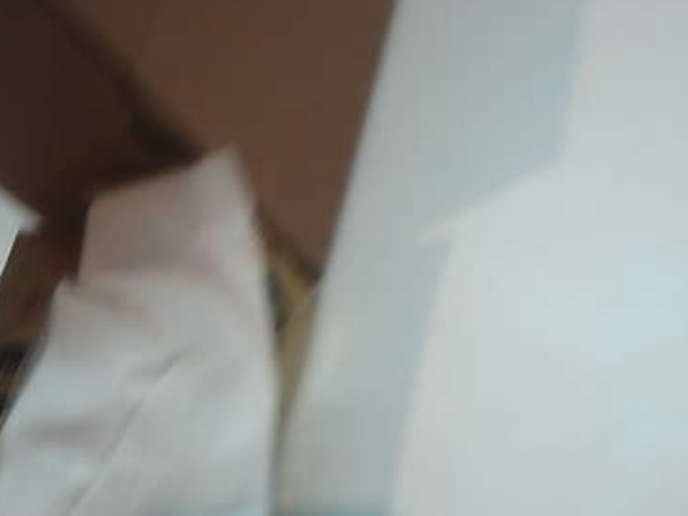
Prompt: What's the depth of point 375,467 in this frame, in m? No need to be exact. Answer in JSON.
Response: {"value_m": 0.26}

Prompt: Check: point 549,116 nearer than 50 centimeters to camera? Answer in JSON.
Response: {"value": true}

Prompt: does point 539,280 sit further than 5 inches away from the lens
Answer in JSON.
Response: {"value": true}

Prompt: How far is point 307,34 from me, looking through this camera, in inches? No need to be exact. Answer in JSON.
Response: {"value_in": 11}

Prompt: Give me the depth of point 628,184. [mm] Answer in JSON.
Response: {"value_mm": 270}

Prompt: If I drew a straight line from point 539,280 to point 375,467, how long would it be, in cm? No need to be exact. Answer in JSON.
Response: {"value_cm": 8}

